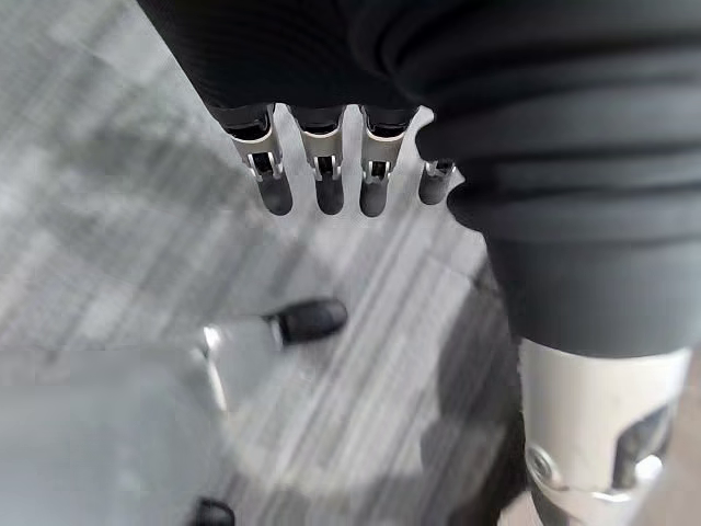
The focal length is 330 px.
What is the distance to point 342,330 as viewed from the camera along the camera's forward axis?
570 millimetres

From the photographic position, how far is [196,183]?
54.3 cm

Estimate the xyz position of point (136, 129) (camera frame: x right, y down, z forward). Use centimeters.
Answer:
(-35.9, -23.1, 53.5)

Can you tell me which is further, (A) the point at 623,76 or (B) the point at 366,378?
(B) the point at 366,378

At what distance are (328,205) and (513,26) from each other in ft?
0.475

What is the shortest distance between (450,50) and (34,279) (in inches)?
27.48

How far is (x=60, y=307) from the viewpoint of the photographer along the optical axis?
519mm

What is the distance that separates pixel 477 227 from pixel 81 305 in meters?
0.652

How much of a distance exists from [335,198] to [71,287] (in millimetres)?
559

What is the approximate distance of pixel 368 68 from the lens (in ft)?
0.224

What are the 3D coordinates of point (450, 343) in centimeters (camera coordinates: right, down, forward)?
(16.4, 12.6, 59.7)

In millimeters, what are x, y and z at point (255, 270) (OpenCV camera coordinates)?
(-173, -5, 551)

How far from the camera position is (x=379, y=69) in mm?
67

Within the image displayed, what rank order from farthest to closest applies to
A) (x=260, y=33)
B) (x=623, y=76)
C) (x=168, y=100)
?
(x=168, y=100) > (x=260, y=33) > (x=623, y=76)

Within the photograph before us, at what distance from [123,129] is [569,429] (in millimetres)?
680

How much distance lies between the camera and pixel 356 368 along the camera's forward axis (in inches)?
22.55

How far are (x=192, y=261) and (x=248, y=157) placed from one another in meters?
0.464

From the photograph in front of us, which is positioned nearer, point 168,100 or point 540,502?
point 540,502

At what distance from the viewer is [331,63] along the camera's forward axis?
0.240 feet

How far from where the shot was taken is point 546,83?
0.157 ft

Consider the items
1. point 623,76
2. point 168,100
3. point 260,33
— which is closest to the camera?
point 623,76

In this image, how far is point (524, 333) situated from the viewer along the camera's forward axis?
0.070 meters
